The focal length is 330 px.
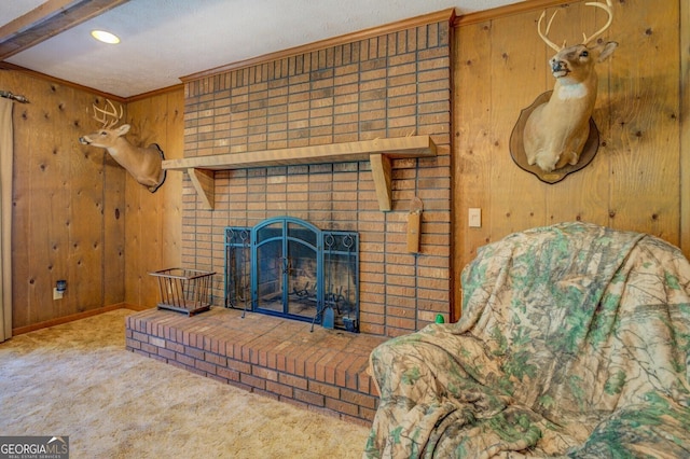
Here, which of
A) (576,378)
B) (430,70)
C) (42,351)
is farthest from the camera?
(42,351)

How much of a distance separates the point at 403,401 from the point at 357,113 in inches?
71.0

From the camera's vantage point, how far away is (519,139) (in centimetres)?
195

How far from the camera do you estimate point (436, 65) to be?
2.07m

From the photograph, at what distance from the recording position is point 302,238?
251 centimetres

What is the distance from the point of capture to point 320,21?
2113mm

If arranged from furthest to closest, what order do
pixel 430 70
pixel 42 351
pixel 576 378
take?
pixel 42 351, pixel 430 70, pixel 576 378

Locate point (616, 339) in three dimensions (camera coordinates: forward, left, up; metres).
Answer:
(1.21, -0.98, -0.40)

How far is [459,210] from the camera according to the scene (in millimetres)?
2117

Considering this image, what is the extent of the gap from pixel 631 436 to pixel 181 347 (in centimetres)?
239

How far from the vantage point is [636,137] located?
68.5 inches

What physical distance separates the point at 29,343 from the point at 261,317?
193 centimetres

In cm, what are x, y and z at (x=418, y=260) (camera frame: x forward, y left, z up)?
(213, -47, -20)

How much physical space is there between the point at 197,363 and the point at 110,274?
2.04 m

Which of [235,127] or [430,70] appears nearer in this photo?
[430,70]

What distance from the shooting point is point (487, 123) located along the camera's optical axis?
204 centimetres

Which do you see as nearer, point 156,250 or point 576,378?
point 576,378

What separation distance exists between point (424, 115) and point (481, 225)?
775 mm

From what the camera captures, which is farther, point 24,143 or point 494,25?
point 24,143

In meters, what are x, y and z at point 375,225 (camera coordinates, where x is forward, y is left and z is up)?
(2.25, -0.21, 0.03)

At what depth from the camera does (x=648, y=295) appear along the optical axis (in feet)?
3.95

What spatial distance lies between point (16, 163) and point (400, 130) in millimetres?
3219

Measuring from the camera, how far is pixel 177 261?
3.26m
